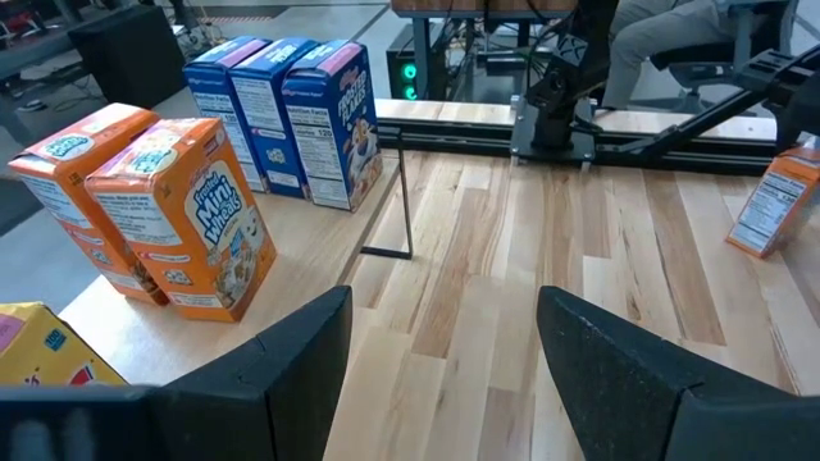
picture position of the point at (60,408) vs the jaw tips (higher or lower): lower
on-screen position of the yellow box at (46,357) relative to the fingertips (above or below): below
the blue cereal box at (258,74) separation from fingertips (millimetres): 275
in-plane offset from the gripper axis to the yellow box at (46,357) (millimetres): 147 left, then 41 down
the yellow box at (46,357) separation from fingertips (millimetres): 156
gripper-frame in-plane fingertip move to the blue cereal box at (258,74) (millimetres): 127 left, then 62 up
